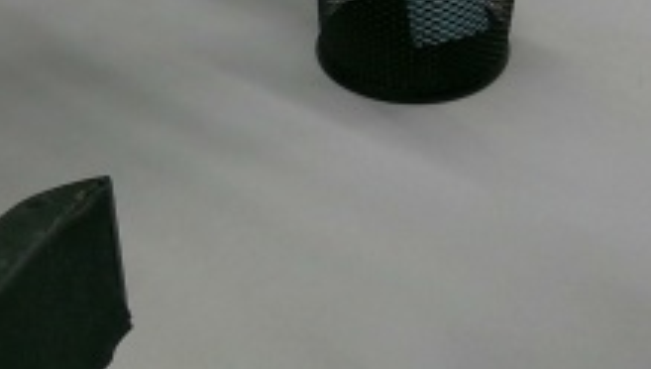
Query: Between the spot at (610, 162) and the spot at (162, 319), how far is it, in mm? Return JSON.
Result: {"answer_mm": 158}
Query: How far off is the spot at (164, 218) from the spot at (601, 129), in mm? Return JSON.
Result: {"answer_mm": 160}
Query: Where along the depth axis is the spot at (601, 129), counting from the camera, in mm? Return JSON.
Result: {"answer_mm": 235}
